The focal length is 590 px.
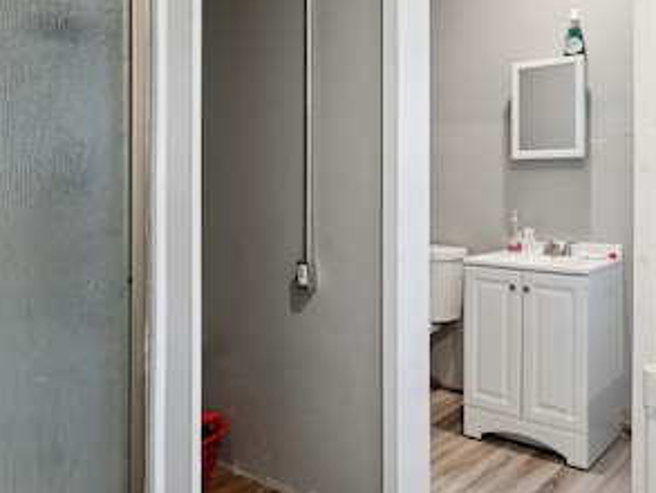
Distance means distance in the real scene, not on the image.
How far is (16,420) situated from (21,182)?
527 millimetres

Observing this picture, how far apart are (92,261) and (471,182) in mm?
1968

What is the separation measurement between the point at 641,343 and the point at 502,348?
118 cm

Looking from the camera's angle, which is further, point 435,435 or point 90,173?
point 435,435

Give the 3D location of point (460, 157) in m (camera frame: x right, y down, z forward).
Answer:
(0.72, -0.48, 3.05)

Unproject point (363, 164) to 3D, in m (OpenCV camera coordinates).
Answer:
(0.13, -0.27, 1.92)

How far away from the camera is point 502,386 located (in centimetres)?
249

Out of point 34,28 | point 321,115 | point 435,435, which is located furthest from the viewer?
point 435,435

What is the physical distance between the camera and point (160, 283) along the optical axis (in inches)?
65.2

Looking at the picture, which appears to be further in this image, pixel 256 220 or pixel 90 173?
pixel 256 220

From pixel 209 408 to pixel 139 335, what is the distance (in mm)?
1084

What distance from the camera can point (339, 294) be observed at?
205 centimetres

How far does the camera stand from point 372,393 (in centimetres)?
197

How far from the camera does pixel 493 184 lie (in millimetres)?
2913

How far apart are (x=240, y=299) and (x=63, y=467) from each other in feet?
3.06

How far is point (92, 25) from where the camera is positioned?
154 centimetres

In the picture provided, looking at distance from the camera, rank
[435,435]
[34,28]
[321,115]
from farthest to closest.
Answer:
[435,435] > [321,115] > [34,28]

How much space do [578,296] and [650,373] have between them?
1.30 meters

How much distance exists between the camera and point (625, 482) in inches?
83.3

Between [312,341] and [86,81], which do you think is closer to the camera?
[86,81]

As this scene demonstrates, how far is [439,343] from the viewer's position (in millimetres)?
3200

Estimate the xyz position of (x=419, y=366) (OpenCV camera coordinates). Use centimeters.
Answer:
(32, 38, 195)

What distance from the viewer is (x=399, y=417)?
1.89 metres
